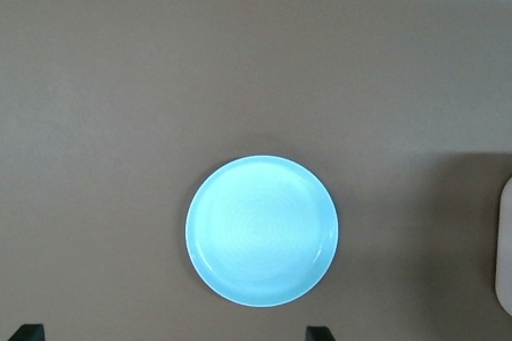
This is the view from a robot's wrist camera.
[request] Teleop here, how wide is the light blue plate @ (263, 218) so I can set the jaws?
[reply] 18.6 cm
